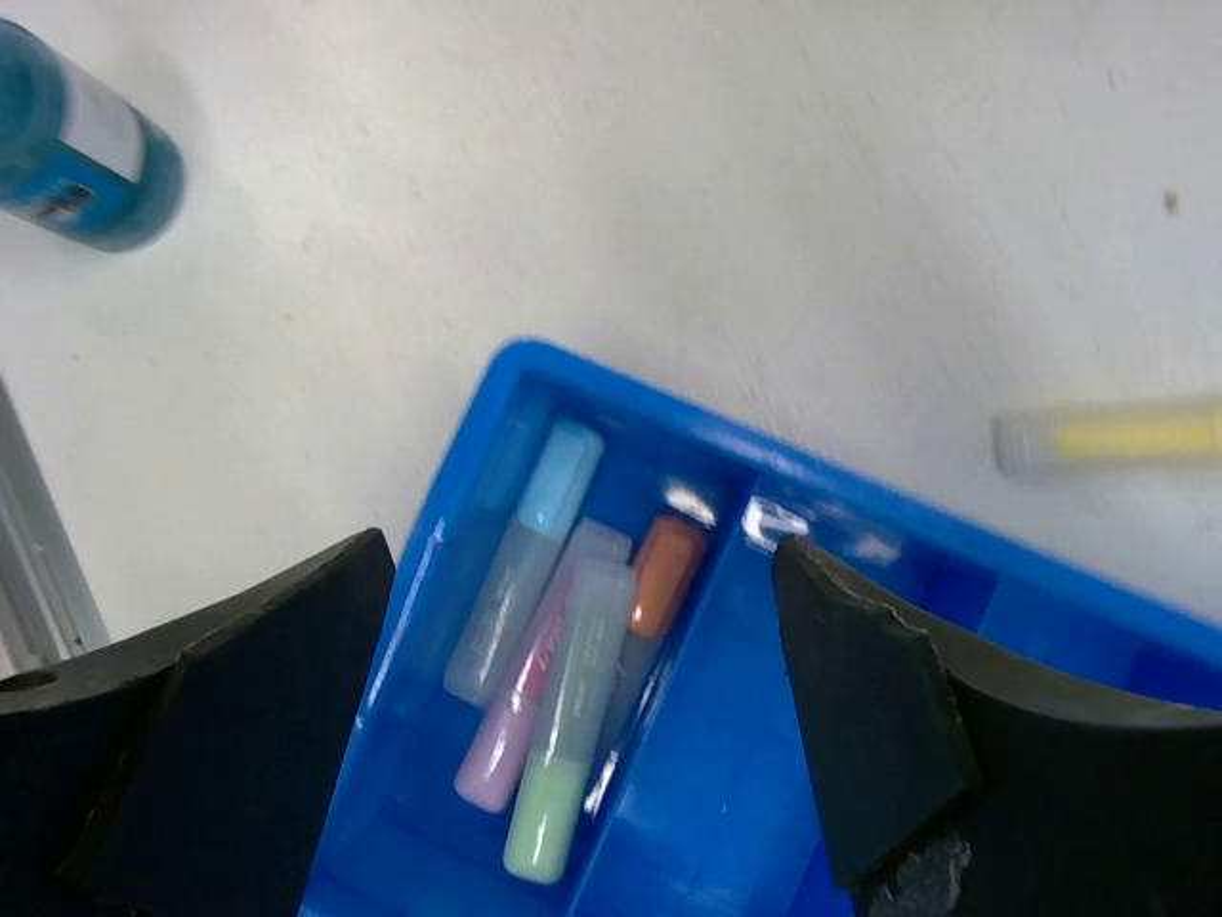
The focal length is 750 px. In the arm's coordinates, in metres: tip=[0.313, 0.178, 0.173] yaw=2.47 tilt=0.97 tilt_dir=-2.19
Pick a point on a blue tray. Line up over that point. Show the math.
Blue tray: at (701, 830)
Spot straight below the gripper: (623, 542)
Offset right in the image: about 0.031 m
Offset up in the image: about -0.115 m
Image right, in the arm's axes = (cos(yaw), sin(yaw)) = (cos(2.47), sin(2.47)) = (-0.783, 0.622)
Image up, in the arm's axes = (-sin(yaw), cos(yaw)) = (-0.622, -0.783)
Move = offset right * image right + offset up * image up = 0.031 * (-0.783, 0.622) + (-0.115) * (-0.622, -0.783) = (0.047, 0.109) m
Target = tip + move = (0.313, 0.178) + (0.047, 0.109) = (0.360, 0.287) m
Length of the move = sqrt(0.047^2 + 0.109^2) = 0.119 m
Lined up already (within 0.02 m)? 0.119 >= 0.02, so no
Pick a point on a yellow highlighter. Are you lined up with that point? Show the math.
Yellow highlighter: at (1180, 430)
Spot straight below the gripper: (623, 542)
Offset right in the image: about 0.208 m
Offset up in the image: about 0.042 m
Image right, in the arm's axes = (cos(yaw), sin(yaw)) = (cos(2.47), sin(2.47)) = (-0.783, 0.622)
Image up, in the arm's axes = (-sin(yaw), cos(yaw)) = (-0.622, -0.783)
Move = offset right * image right + offset up * image up = 0.208 * (-0.783, 0.622) + 0.042 * (-0.622, -0.783) = (-0.189, 0.096) m
Target = tip + move = (0.313, 0.178) + (-0.189, 0.096) = (0.124, 0.274) m
Length of the move = sqrt((-0.189)^2 + 0.096^2) = 0.212 m
Lined up (within 0.02 m)? 0.212 >= 0.02, so no
